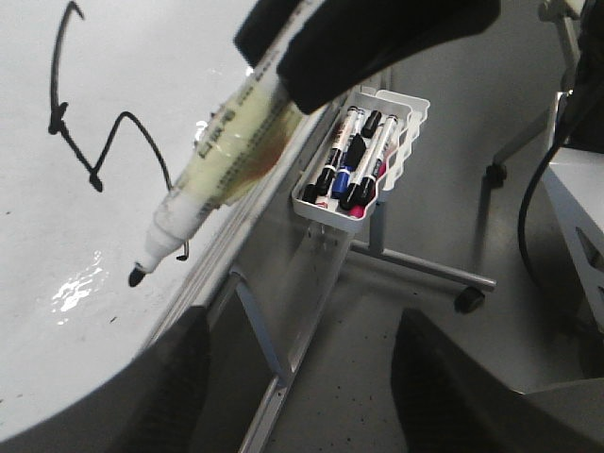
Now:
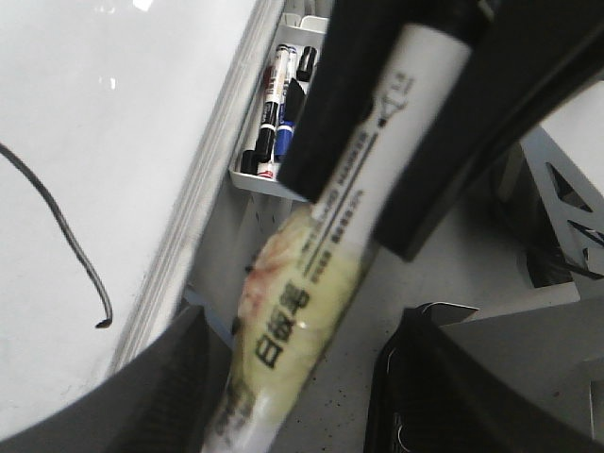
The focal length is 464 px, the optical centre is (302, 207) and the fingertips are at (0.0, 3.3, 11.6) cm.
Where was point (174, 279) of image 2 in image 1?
[233, 242]
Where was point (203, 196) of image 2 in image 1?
[265, 190]
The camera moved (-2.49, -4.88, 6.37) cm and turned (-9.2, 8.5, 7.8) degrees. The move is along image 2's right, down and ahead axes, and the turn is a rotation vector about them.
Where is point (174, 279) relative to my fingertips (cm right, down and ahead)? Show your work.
In image 1: (233, 242)
Lens distortion: small
Without the rotation = (233, 242) rotated by (9.2, -8.5, -7.8) degrees = (161, 182)
Disparity in y = 182 − 279 = -97 px
Pixels from centre = 182 − 207 = -25 px
Depth = (focal length × move down − pixels from centre × move ahead) / disparity = (464 × (-4.88) − (-25) × 6.37) / (-97) = (-2264.32 − (-159.25)) / (-97) = -2105.07 / (-97) = 21.7 cm
Right of the camera = (x − centre x) × depth / focal length = (174 − 302) × 21.7 / 464 = -6.0 cm
Down from the camera = (y − centre y) × depth / focal length = (279 − 207) × 21.7 / 464 = 3.4 cm
Offset = (right, down, depth) − fingertips = (-6.0, 3.4, 21.7) − (0.0, 3.3, 11.6) = (-6.0, 0.1, 10.1) cm
Between the fingers? no
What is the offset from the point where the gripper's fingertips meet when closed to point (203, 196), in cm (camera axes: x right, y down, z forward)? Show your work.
In image 1: (265, 190)
Lens distortion: small
Without the rotation = (265, 190) rotated by (9.2, -8.5, -7.8) degrees = (186, 123)
Disparity in y = 123 − 196 = -73 px
Pixels from centre = 123 − 207 = -84 px
Depth = (focal length × move down − pixels from centre × move ahead) / disparity = (464 × (-4.88) − (-84) × 6.37) / (-73) = (-2264.32 − (-535.08)) / (-73) = -1729.24 / (-73) = 23.7 cm
Right of the camera = (x − centre x) × depth / focal length = (203 − 302) × 23.7 / 464 = -5.1 cm
Down from the camera = (y − centre y) × depth / focal length = (196 − 207) × 23.7 / 464 = -0.6 cm
Offset = (right, down, depth) − fingertips = (-5.1, -0.6, 23.7) − (0.0, 3.3, 11.6) = (-5.1, -3.9, 12.1) cm
Between the fingers? no
